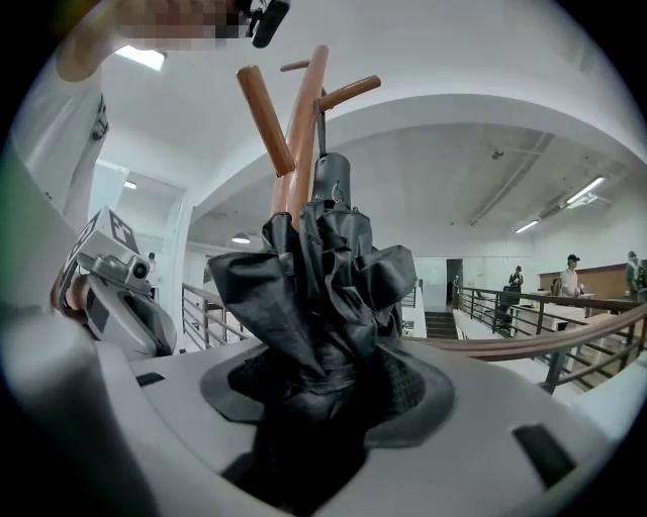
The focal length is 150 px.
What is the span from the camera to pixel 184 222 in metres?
1.731

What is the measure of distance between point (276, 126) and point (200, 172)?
9.592 ft

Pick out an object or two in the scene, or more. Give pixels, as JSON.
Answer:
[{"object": "folded black umbrella", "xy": [324, 274]}]

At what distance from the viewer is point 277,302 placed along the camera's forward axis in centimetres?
7.5

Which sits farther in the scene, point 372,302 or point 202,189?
point 202,189

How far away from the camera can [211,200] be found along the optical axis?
184.9 centimetres

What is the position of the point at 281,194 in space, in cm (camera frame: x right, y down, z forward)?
(-3.8, -5.5, 12.2)

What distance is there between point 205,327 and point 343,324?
2127mm

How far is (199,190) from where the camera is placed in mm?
1906

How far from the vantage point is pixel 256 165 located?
1.283m

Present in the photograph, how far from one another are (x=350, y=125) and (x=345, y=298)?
126.2cm

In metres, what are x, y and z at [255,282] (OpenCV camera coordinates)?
(-0.035, 0.012, 0.073)

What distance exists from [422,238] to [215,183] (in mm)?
5720

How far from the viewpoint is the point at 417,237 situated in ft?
15.796

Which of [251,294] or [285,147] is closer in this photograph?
[251,294]

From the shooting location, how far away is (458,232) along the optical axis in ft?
14.192

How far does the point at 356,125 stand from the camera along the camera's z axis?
87.0 cm

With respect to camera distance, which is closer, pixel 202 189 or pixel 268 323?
pixel 268 323
